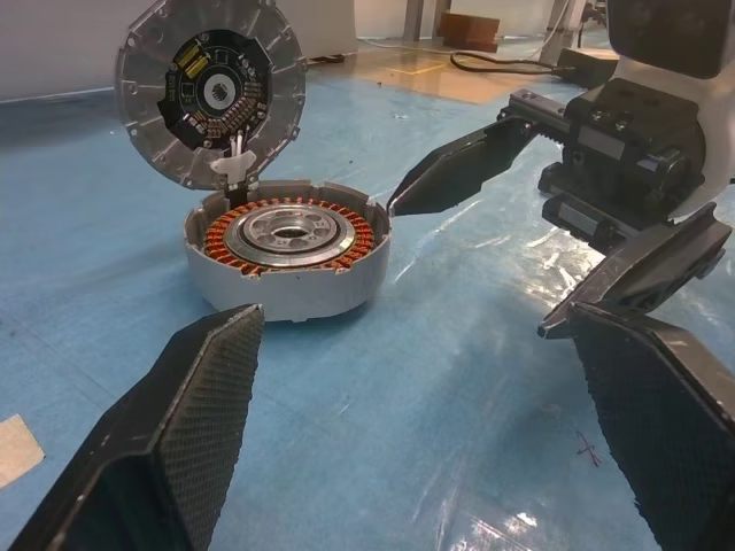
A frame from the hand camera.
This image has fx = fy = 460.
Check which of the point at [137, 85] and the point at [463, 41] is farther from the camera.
The point at [463, 41] is further.

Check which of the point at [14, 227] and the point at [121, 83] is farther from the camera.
The point at [14, 227] is further.

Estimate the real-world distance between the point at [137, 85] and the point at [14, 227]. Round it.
roughly 15cm

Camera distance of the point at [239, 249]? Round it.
It's roughly 19cm from the lens.

